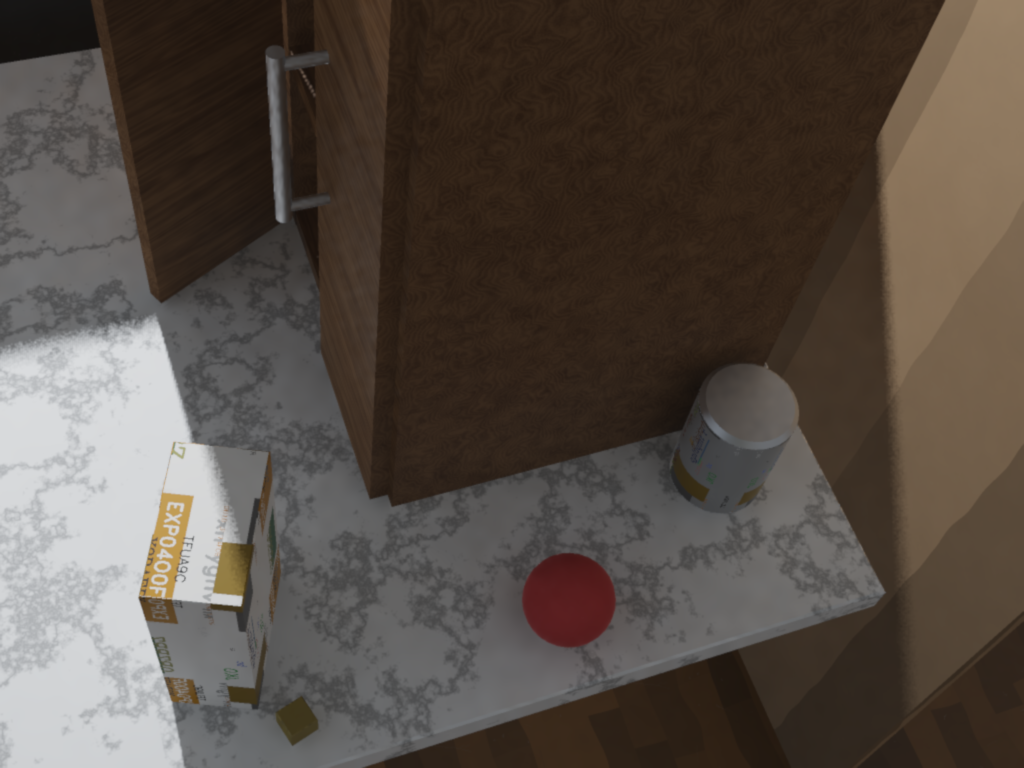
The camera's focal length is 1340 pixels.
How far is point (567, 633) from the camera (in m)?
0.93
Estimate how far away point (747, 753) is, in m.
1.79
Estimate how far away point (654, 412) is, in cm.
103.3
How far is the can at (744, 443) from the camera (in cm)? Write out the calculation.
Physical size ≈ 7.1 cm
Endpoints: (687, 418), (777, 458)
Size in pixels = √((777 − 687)² + (458 − 418)²) = 98 px
Distance from the camera = focal length × physical size / size in pixels = 1340 × 7.1 / 98 = 97.1 cm
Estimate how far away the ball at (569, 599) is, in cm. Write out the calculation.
Physical size ≈ 6.5 cm
Endpoints: (569, 553), (569, 647)
Size in pixels = 647 − 553 = 94 px
Distance from the camera = focal length × physical size / size in pixels = 1340 × 6.5 / 94 = 92.7 cm
